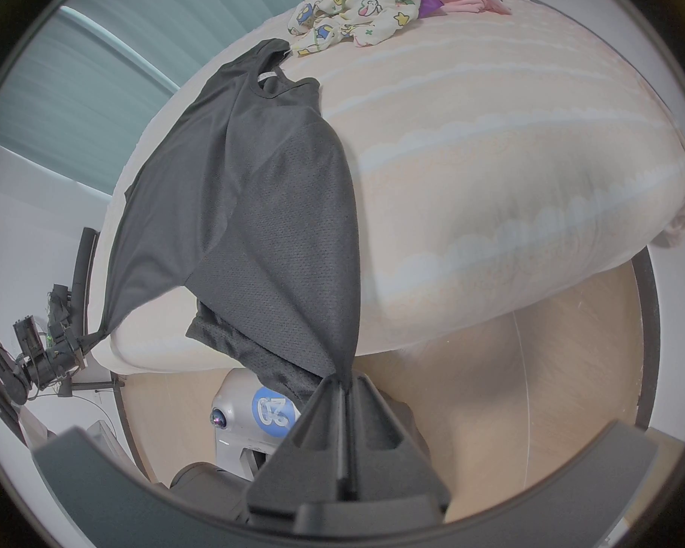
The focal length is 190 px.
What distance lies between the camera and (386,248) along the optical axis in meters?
0.11

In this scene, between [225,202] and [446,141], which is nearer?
[446,141]

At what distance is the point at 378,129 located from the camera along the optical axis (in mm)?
121

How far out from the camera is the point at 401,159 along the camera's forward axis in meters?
0.11

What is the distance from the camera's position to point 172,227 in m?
0.18

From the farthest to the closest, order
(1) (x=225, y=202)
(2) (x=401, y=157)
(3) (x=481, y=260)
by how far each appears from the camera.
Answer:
(1) (x=225, y=202), (2) (x=401, y=157), (3) (x=481, y=260)

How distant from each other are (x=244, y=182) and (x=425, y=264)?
14.7 centimetres

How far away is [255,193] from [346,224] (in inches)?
2.97

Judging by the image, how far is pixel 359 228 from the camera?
0.367 ft

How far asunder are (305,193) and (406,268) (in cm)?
7.7

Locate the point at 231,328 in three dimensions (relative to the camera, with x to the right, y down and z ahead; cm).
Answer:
(-8.6, 4.2, 13.5)

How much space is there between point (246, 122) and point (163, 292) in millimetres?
214

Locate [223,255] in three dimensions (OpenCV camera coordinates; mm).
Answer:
(-95, -15, 140)

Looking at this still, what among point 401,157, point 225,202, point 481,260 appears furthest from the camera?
point 225,202

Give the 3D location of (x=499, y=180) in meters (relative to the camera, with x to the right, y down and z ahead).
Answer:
(0.094, -0.056, 0.089)

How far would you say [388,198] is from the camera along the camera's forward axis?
0.11 metres

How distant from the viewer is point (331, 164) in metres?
0.11

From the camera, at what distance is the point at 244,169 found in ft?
0.47

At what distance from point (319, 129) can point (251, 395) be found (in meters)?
0.40

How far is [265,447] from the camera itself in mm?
268

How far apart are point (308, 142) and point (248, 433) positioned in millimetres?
458

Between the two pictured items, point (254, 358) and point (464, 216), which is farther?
point (254, 358)

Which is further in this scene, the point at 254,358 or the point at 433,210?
the point at 254,358
